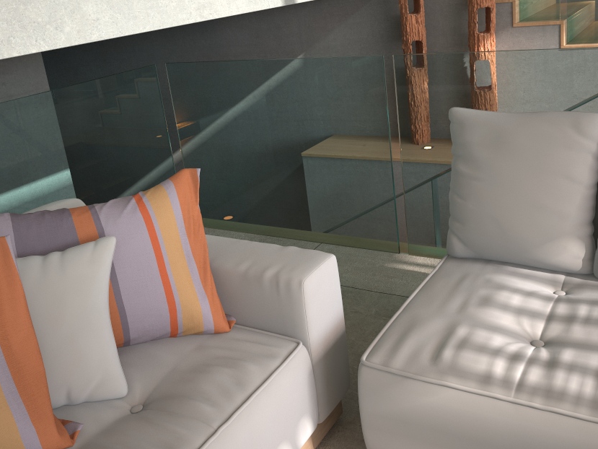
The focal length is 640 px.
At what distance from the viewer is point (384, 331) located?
181 cm

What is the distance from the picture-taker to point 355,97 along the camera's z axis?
295 cm

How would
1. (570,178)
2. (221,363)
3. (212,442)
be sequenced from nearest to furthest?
(212,442) → (221,363) → (570,178)

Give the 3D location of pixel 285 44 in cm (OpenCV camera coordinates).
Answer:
(-12, -156, 542)

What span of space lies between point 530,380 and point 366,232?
1745mm

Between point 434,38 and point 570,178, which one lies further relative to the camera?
point 434,38

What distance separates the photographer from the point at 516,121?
196cm

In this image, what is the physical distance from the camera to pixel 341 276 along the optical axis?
3.01 metres

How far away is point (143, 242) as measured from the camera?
70.7 inches

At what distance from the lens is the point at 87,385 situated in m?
1.65

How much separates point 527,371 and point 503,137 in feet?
2.48

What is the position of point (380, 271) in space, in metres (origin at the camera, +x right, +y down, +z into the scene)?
(0.38, 0.22, 3.01)

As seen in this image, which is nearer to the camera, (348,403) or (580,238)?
(580,238)

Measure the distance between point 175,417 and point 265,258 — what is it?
0.53m

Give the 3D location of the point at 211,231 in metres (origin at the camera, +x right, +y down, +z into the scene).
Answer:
(-0.51, 0.04, 3.75)

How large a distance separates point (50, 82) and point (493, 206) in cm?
648

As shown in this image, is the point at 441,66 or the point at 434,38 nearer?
the point at 441,66

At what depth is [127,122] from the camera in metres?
3.39

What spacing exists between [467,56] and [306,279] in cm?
136

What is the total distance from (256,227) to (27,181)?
3.99ft

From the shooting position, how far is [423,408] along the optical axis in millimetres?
1615

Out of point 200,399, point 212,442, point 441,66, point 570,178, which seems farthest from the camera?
point 441,66

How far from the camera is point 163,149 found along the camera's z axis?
363 cm
